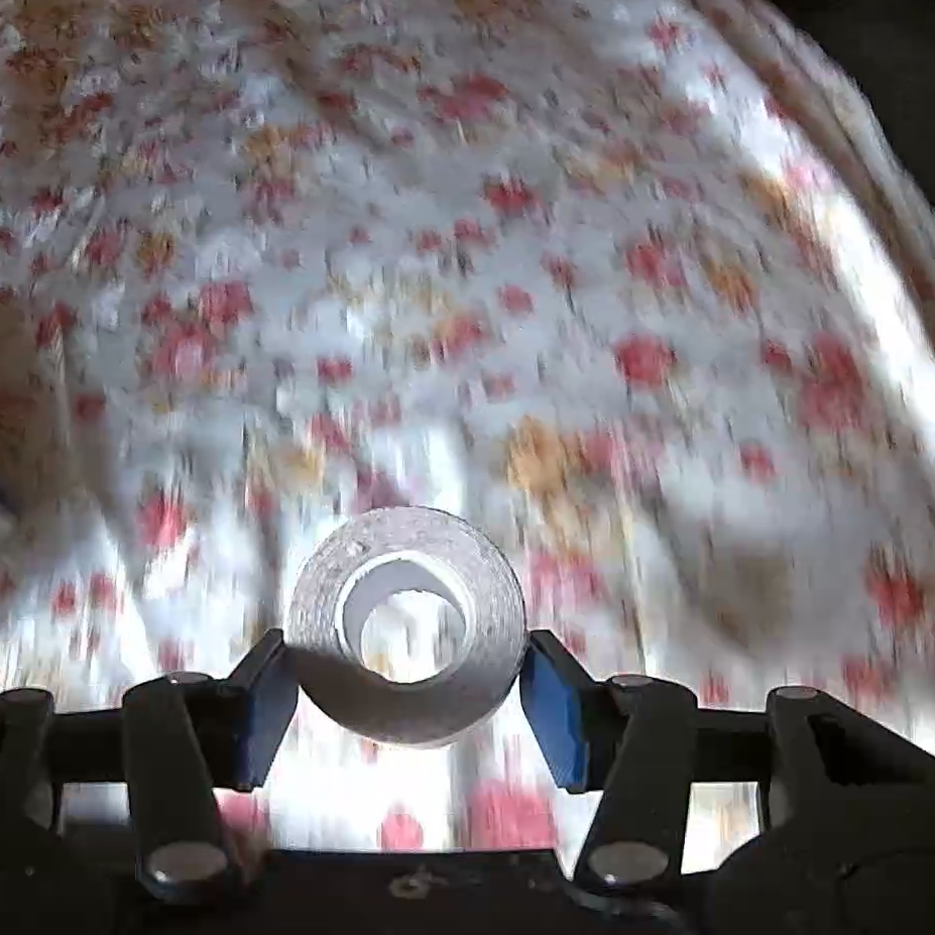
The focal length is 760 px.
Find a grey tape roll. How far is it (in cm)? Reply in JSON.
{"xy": [390, 552], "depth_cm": 12.8}
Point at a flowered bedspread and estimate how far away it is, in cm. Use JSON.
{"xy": [306, 164], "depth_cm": 35.6}
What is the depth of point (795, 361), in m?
0.262
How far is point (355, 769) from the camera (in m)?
0.207
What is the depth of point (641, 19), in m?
0.405
